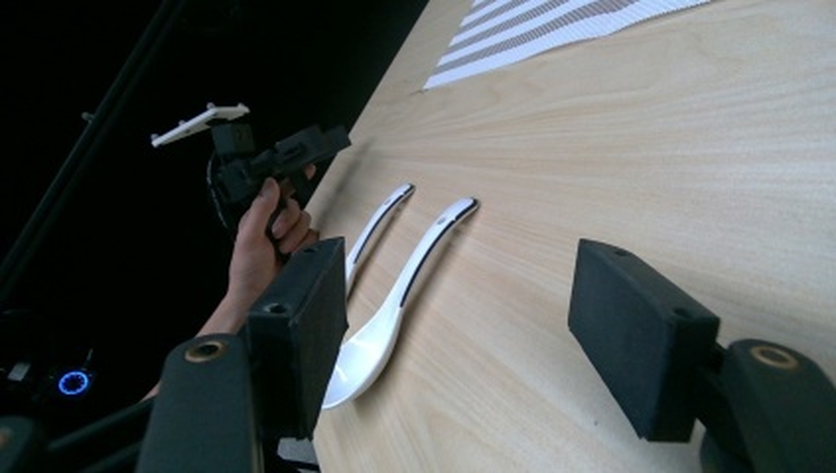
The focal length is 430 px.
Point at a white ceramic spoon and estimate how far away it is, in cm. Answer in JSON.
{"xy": [367, 349], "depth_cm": 22.1}
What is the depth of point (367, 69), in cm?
114.8
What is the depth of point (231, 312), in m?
0.398
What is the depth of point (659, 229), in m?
0.135
